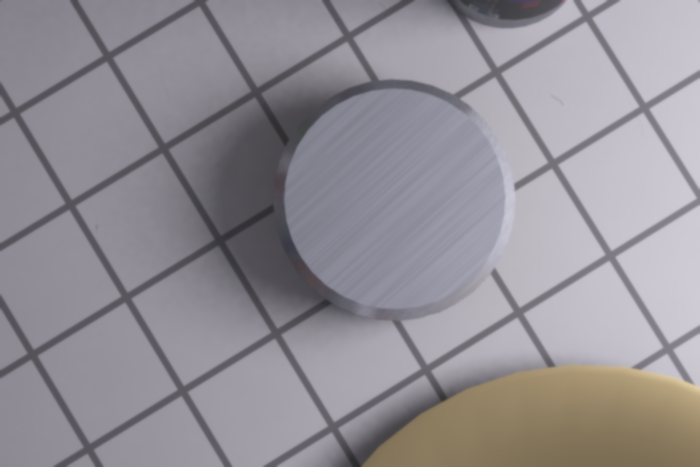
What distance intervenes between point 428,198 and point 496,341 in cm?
6.8

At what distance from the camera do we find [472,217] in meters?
0.45

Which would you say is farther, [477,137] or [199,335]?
[199,335]

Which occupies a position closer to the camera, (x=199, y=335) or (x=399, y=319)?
(x=399, y=319)

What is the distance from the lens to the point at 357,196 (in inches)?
17.56

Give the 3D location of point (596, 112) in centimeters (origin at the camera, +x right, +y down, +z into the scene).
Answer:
(9.3, -4.6, 48.4)

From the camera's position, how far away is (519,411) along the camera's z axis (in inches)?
18.28

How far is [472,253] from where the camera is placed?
445 mm

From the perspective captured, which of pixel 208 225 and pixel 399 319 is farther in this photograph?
pixel 208 225

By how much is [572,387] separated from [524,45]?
0.424ft

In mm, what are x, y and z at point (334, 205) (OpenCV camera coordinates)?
(-5, -10, 446)

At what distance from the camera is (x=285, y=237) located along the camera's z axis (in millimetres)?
447

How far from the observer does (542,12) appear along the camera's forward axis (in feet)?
1.53

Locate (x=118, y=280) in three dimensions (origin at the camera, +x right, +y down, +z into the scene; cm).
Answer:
(-8.6, 1.8, 47.9)

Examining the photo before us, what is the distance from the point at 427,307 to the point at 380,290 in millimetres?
18

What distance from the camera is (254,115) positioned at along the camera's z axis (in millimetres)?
483

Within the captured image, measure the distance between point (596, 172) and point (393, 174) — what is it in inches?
3.37

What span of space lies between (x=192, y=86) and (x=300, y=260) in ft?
0.28

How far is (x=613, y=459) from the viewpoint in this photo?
0.47 meters

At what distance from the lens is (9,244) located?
47.9 centimetres
